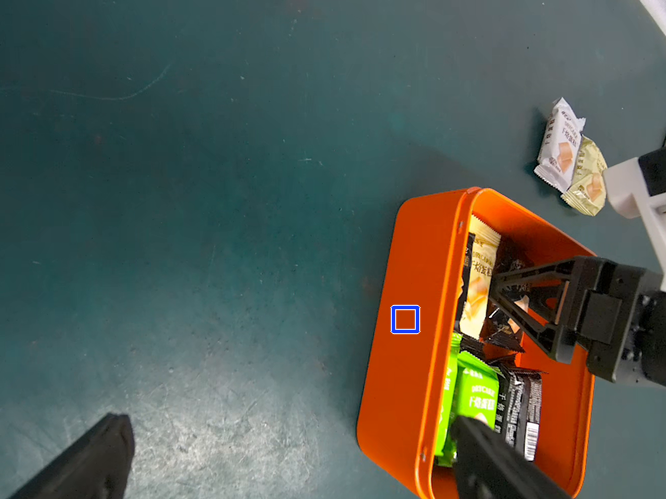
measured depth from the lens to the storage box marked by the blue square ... 8.6 inches
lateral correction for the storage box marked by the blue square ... right
